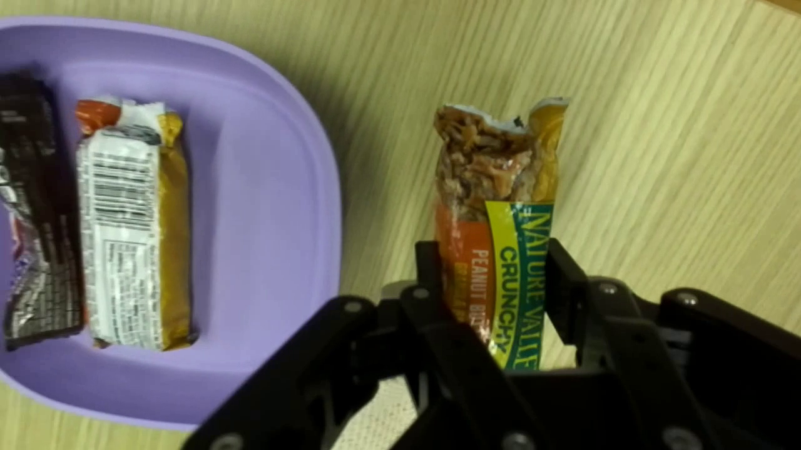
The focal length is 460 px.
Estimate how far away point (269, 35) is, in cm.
20.3
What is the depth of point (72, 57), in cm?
20.4
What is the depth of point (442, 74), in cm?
20.3
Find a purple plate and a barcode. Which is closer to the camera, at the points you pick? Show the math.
Purple plate: pixel (260, 155), depth ≈ 21.5 cm
Barcode: pixel (123, 177), depth ≈ 19.2 cm
Comparison: 19.2 < 21.5
Answer: barcode
